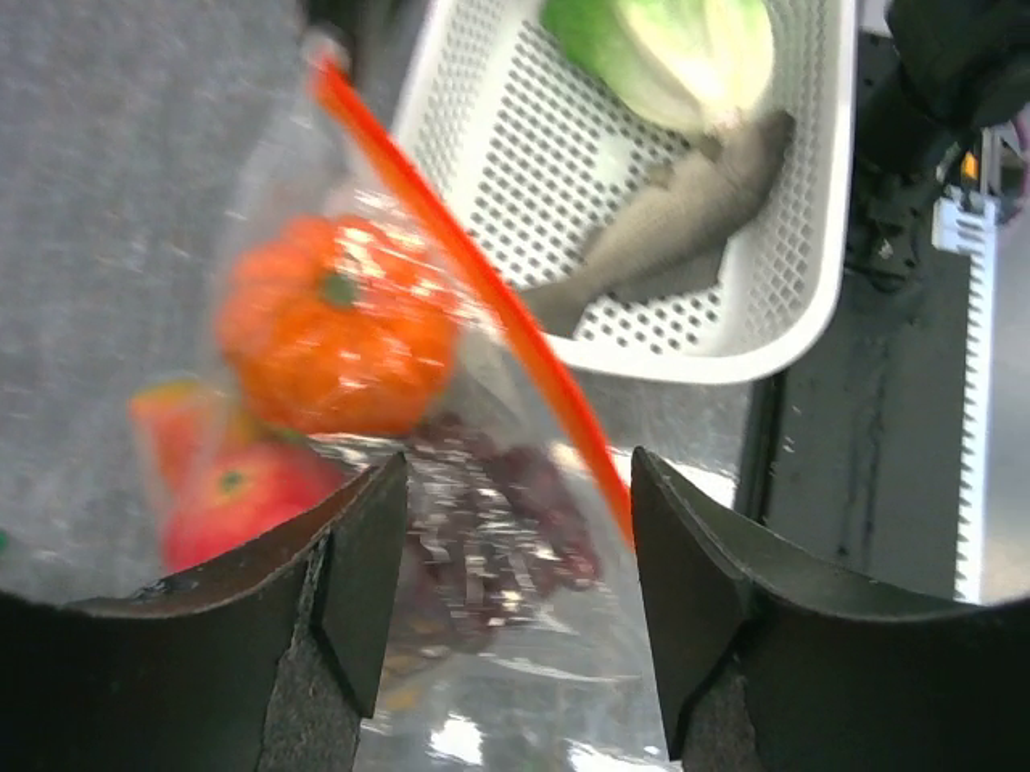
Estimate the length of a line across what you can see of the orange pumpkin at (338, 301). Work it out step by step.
Physical size ≈ 7.0 cm
Opposite edges: (335, 432), (340, 218)
Apparent size = √((340 − 335)² + (432 − 218)²) = 214 px
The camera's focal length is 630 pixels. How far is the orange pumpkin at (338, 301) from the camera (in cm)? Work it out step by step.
Depth = focal length × physical size / apparent size = 630 × 7.0 / 214 = 20.6 cm
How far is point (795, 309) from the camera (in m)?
0.334
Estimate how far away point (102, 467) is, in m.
0.364
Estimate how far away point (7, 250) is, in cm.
40.1
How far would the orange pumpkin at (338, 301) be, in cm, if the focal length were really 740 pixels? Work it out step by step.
Depth = focal length × physical size / apparent size = 740 × 7.0 / 214 = 24.2 cm
